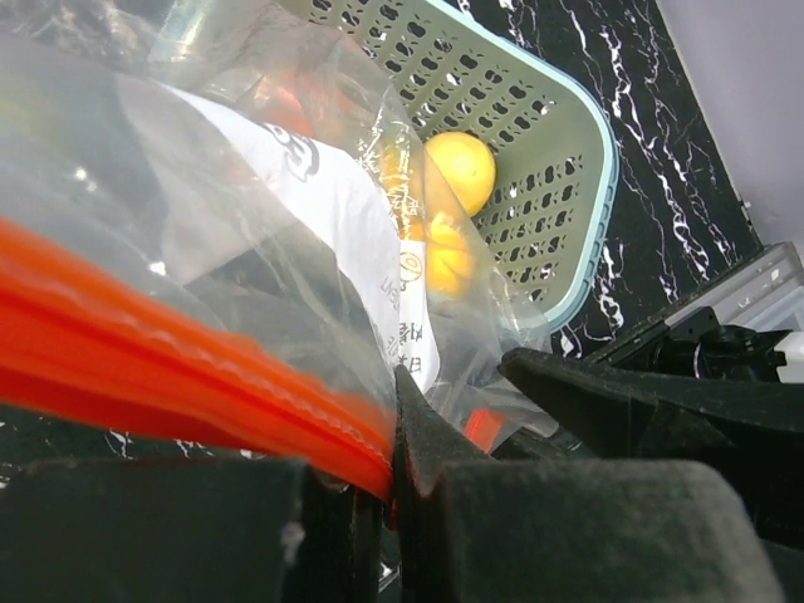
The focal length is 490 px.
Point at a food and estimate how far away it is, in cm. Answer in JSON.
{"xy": [465, 160], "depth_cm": 40.0}
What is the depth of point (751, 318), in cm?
63.9
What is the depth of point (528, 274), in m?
0.376
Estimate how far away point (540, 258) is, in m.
0.368
